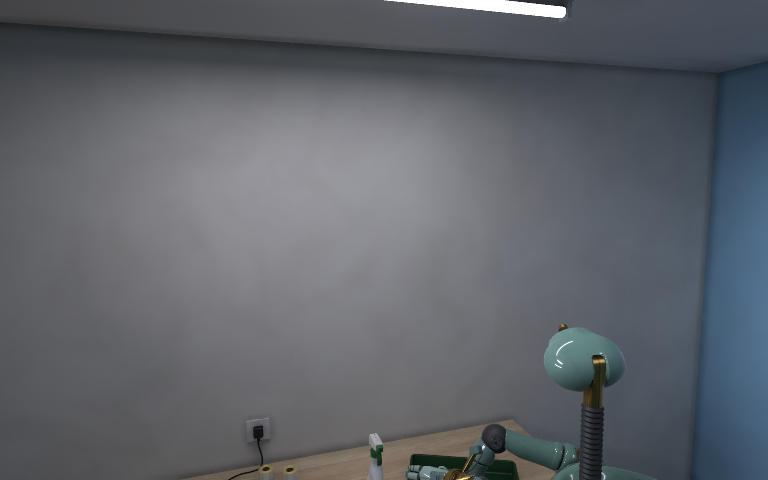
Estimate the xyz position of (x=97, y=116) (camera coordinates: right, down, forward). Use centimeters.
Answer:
(-89.8, -38.7, 142.2)

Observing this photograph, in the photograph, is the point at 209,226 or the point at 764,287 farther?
the point at 764,287

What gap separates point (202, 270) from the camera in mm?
1561

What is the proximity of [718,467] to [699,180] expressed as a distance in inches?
54.78

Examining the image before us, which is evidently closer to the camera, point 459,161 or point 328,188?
point 328,188

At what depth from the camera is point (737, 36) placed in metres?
1.572

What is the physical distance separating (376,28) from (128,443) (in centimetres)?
161.5

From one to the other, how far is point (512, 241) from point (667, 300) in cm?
91.0

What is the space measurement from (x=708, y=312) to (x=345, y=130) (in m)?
1.959

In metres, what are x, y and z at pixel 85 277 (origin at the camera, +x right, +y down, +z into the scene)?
(-0.963, 0.121, 1.463)

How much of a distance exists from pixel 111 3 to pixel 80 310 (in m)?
0.933

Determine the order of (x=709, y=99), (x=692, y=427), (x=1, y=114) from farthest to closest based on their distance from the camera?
(x=692, y=427)
(x=709, y=99)
(x=1, y=114)

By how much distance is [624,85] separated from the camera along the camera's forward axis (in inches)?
77.29

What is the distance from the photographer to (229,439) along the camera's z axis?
5.423ft

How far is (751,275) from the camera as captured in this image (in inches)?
79.11

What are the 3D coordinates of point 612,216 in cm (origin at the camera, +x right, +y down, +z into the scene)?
(101.9, -10.5, 202.3)

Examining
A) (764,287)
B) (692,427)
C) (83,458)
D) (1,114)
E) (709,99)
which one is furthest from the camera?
(692,427)

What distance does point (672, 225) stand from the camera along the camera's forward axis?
212.6 cm

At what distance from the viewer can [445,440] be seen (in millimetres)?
1833

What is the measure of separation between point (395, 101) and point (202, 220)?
81.1 cm

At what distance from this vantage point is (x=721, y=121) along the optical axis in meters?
2.103

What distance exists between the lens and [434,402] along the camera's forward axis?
6.150 feet
